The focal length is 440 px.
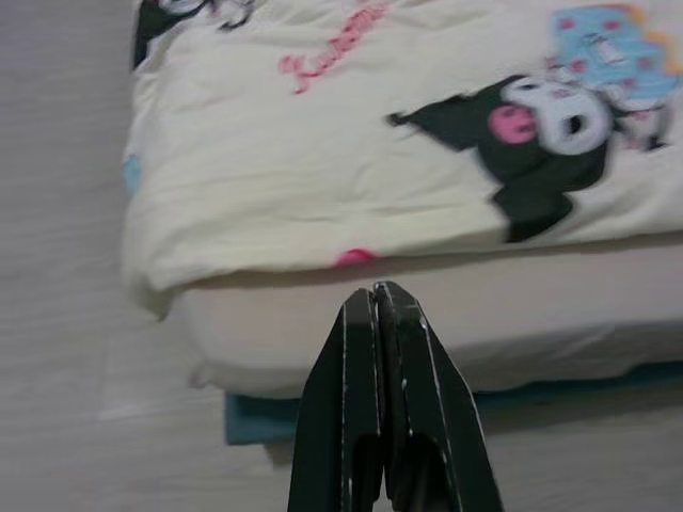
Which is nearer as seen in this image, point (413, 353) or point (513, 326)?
point (413, 353)

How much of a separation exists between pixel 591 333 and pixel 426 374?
418 mm

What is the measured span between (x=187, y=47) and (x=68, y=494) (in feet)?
2.608

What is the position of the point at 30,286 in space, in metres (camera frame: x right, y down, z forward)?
(-0.663, 0.056, 0.927)

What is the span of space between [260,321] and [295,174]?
15.3 centimetres

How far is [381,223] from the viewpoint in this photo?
1.391 ft

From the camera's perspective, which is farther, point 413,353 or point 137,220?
point 137,220

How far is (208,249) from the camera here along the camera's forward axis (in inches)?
17.19

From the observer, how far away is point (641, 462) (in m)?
0.834

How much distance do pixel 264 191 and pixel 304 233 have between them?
0.209 ft

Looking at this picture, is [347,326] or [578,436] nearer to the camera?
[347,326]

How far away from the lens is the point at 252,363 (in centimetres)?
43.1

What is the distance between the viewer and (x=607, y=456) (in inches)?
32.91

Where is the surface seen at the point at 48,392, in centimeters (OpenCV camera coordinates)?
(-57.6, 25.7, 85.7)

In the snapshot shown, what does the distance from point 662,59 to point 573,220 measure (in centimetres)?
22.1

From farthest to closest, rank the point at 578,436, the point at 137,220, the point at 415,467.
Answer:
the point at 578,436 → the point at 137,220 → the point at 415,467

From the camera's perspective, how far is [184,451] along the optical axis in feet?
2.673

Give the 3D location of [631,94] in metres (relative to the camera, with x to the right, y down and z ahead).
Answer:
(0.294, -0.170, 0.448)

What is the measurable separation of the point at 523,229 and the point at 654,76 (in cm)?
23.0

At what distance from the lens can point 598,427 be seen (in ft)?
2.781

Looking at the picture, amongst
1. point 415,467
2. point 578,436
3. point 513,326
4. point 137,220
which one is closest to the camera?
point 415,467

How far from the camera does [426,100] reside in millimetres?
466

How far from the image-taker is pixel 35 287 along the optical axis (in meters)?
0.926
